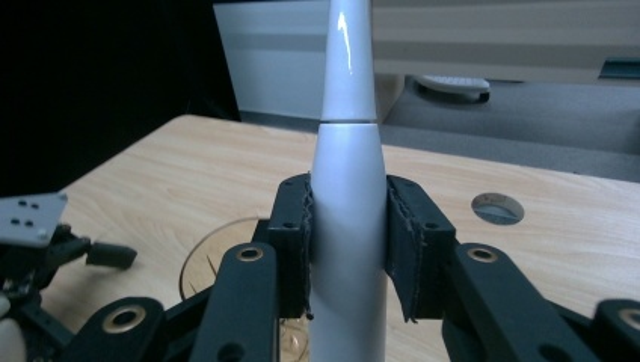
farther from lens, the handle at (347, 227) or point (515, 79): Point (515, 79)
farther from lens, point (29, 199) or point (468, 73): Point (468, 73)
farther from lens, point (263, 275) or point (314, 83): Point (314, 83)
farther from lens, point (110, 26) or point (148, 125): Point (148, 125)
